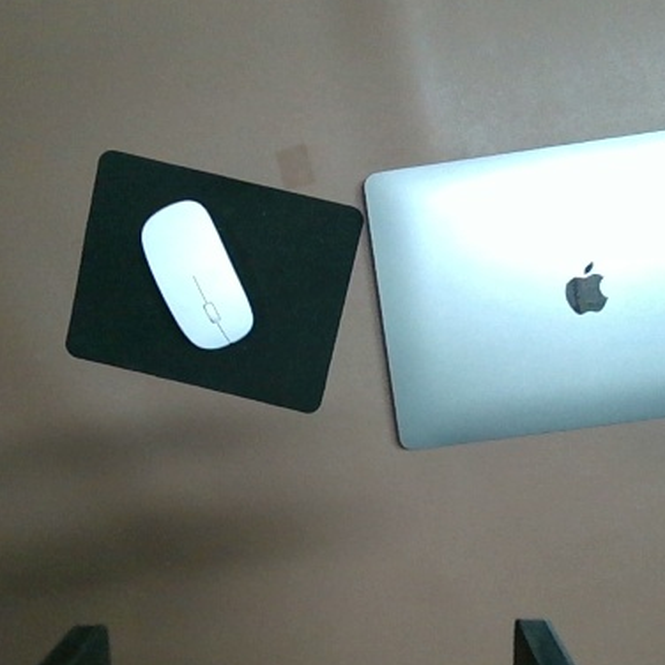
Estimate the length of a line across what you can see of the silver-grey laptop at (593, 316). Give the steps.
True size ~ 20.9 cm
Opposite edges: (569, 146), (609, 424)
Apparent size = sqrt((609 - 569)**2 + (424 - 146)**2) = 281 px
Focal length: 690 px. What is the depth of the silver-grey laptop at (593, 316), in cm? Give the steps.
Depth = focal length * true size / apparent size = 690 * 20.9 / 281 = 51.3 cm
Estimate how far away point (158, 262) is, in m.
0.500
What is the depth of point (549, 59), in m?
0.490
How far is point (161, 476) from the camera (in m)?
0.550
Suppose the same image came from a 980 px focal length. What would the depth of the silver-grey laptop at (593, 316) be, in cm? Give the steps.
Depth = focal length * true size / apparent size = 980 * 20.9 / 281 = 72.9 cm
